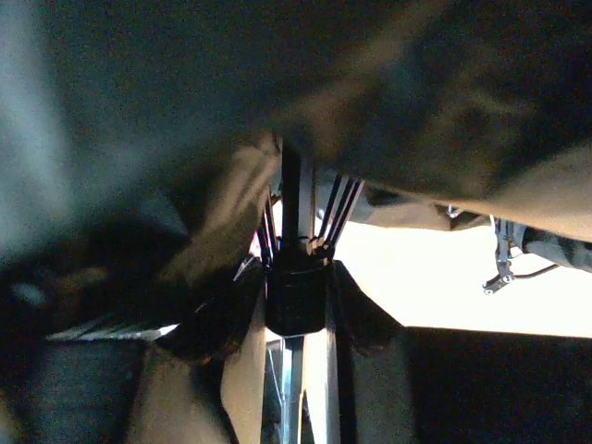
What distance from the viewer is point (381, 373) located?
47 millimetres

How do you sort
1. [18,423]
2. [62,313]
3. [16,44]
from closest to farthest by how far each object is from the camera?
[18,423]
[16,44]
[62,313]

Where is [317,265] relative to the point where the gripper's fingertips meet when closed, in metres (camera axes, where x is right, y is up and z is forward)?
(0.014, 0.003, -0.018)

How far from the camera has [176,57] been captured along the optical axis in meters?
0.074

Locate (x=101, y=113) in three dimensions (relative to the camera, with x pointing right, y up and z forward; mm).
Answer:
(-37, 21, 75)

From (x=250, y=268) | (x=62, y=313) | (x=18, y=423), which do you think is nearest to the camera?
(x=18, y=423)

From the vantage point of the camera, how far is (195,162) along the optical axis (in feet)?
0.285

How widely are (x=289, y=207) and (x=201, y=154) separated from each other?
0.047 metres

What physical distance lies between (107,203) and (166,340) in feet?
0.106

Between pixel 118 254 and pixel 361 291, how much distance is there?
0.201 feet

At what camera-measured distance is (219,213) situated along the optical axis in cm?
10.0

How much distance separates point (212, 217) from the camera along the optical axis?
0.099 metres

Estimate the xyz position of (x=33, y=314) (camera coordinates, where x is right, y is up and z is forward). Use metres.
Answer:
(-0.057, -0.020, 0.085)

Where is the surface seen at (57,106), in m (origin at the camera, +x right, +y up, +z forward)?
(-0.044, 0.021, 0.073)

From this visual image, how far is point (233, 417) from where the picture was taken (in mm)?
74

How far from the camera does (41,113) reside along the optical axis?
0.237 ft

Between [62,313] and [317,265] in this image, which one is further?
[317,265]

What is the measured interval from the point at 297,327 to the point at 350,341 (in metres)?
0.061

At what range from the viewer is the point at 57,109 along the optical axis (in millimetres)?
73

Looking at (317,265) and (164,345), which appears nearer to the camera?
(164,345)

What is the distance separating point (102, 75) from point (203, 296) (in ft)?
0.214

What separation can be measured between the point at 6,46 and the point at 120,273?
5.0cm

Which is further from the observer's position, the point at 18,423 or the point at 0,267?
the point at 0,267

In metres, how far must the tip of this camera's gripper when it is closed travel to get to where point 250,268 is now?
0.025

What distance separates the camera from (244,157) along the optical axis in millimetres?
93

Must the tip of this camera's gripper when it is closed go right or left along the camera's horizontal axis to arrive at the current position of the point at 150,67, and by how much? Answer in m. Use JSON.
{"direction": "left", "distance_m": 0.020}
